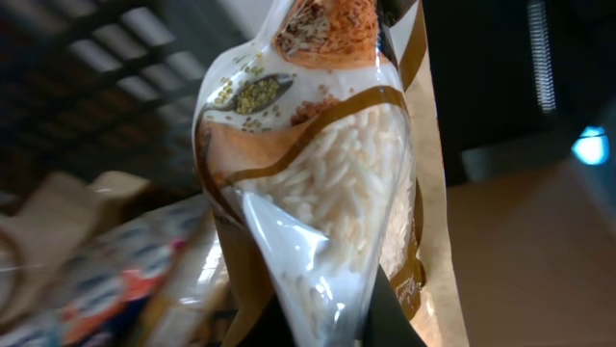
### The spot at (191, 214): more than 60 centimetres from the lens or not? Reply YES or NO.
NO.

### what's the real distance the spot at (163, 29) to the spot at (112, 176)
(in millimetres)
Roughly 188 millimetres.

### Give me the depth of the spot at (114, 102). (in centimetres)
Roughly 24.1 centimetres.

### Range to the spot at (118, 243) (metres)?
Roughly 0.278 metres.

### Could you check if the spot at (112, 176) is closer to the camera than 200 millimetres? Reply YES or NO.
NO.

